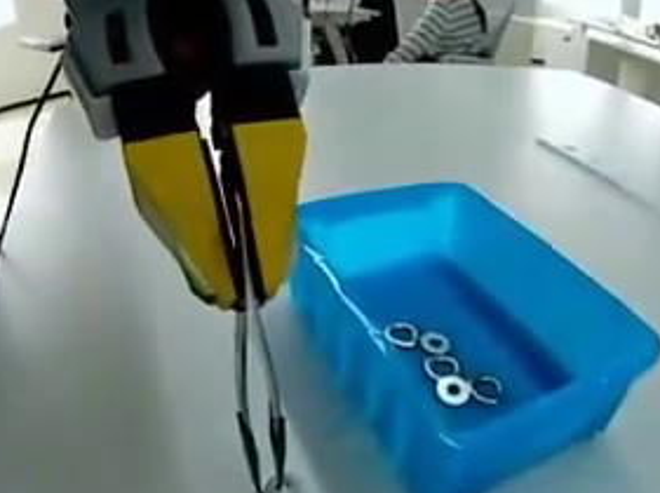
1. What's the distance to the spot at pixel (510, 52) from the camera position?
3.616 metres
2. Along the viewing direction, how far away is the spot at pixel (99, 374)?
0.223 metres
3. Is the spot at pixel (123, 235) set back farther from the camera than the spot at pixel (433, 156)? True or false?
False
4. Guess how far the spot at pixel (233, 353) is from the lens.
0.241 metres
5. In the actual world, the spot at pixel (541, 116) is how far from the spot at pixel (581, 372)?
0.548 metres
6. Judging by depth only, is the spot at pixel (581, 372) nearer to the viewer than the spot at pixel (541, 116)? True or false?
True
7. Work out how far the spot at pixel (433, 156) is from the spot at pixel (510, 52).
3.723 metres
